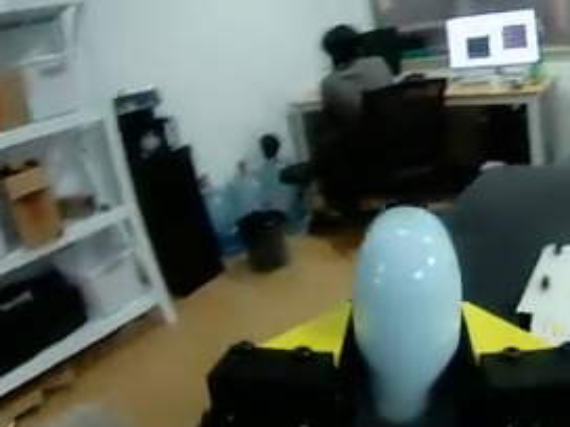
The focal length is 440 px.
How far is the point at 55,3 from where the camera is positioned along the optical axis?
147.6cm

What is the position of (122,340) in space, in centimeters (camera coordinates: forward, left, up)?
(187.3, 76.4, -58.6)

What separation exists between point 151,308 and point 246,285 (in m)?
0.487

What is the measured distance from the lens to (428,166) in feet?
6.357

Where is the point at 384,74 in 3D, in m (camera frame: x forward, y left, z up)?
(2.142, -0.499, 0.715)

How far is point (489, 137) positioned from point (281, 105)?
1.332 m

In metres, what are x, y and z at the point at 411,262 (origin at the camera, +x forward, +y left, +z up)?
(0.094, -0.027, -0.011)

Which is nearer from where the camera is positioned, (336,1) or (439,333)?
(439,333)

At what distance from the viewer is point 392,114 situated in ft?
5.846

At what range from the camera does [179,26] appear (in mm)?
2226

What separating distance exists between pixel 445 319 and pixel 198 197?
2.168 meters

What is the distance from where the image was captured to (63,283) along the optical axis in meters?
1.739

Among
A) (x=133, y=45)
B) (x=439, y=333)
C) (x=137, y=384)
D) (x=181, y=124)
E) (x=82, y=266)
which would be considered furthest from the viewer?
(x=181, y=124)

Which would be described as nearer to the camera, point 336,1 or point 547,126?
point 547,126

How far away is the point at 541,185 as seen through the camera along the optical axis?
2.205ft

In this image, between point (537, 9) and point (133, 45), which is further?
point (537, 9)

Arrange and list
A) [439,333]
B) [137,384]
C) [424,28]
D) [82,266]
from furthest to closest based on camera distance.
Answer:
[424,28], [82,266], [137,384], [439,333]

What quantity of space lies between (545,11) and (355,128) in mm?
1619

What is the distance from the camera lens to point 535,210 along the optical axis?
588 millimetres

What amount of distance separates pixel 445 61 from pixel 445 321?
306.9 centimetres

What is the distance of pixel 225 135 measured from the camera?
2527mm

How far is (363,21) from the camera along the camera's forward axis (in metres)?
3.206

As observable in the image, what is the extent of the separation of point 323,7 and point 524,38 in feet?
5.082
